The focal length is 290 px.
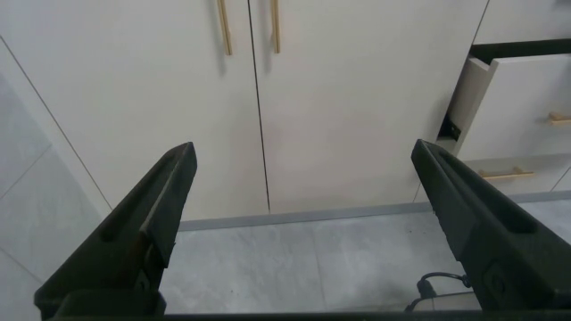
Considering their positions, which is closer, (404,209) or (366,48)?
(366,48)

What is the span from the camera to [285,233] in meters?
0.884

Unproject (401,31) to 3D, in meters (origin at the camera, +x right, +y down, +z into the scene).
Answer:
(0.209, -0.231, 0.505)

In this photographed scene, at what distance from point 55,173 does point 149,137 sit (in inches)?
8.50

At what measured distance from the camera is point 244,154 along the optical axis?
66.2 centimetres

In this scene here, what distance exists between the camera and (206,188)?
0.723 m

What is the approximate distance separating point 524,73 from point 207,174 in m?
0.646

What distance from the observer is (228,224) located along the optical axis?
2.934 feet

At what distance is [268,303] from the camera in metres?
0.729

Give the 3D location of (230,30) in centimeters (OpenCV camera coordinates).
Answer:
(-8.6, -22.2, 48.4)

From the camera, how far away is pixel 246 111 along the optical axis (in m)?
0.588

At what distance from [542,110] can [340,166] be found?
1.314 feet

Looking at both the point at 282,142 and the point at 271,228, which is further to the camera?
the point at 271,228

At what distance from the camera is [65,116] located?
567 mm

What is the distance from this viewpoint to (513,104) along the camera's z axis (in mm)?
522

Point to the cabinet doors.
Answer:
(263, 98)

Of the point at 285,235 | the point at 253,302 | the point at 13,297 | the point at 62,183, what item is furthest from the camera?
the point at 285,235

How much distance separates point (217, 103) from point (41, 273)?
48.5 cm
